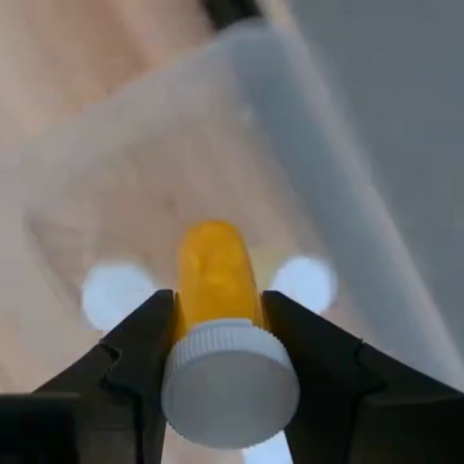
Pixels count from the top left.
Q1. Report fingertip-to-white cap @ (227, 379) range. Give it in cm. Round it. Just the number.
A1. 3

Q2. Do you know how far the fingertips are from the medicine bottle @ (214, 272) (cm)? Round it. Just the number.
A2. 1

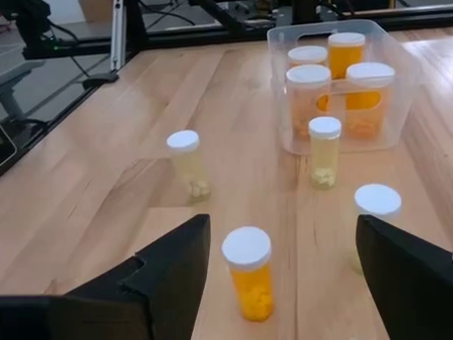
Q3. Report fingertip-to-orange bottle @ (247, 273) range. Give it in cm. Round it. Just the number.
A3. 6

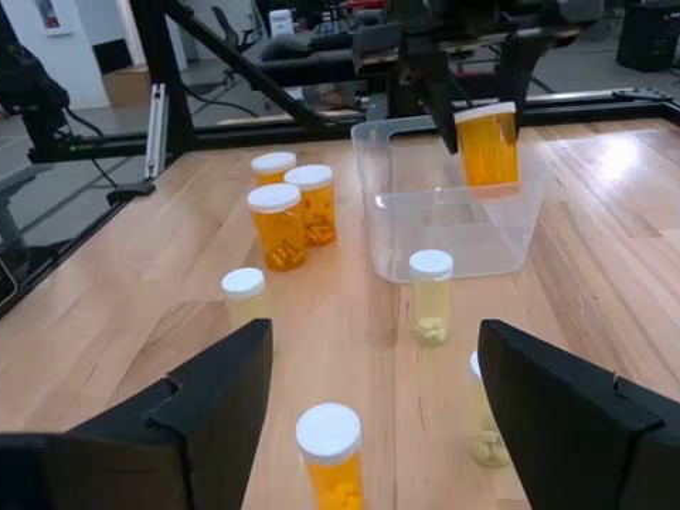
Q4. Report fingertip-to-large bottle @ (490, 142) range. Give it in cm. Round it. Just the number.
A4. 27

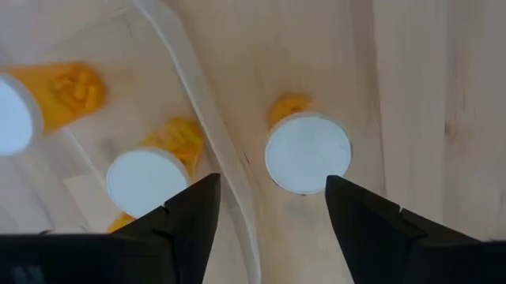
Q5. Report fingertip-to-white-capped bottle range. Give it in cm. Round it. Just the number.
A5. 3

